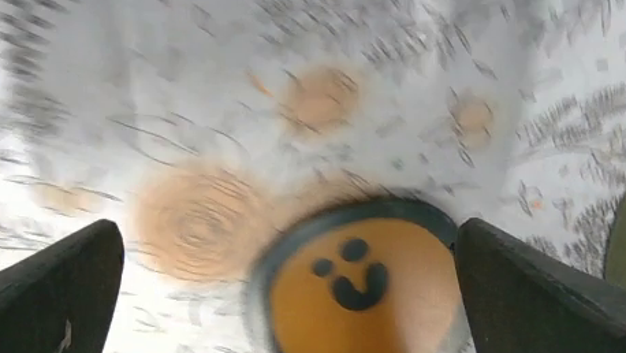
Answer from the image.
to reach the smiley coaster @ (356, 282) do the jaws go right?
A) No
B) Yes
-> B
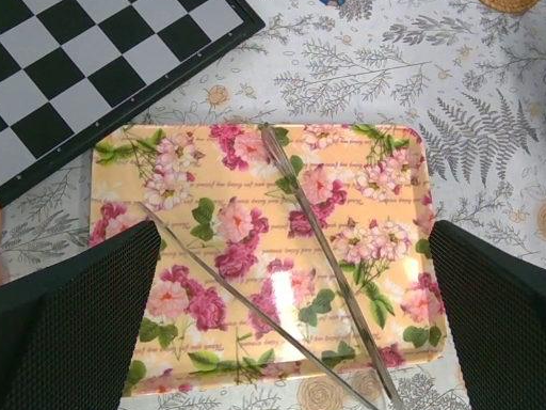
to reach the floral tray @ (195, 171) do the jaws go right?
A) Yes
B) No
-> B
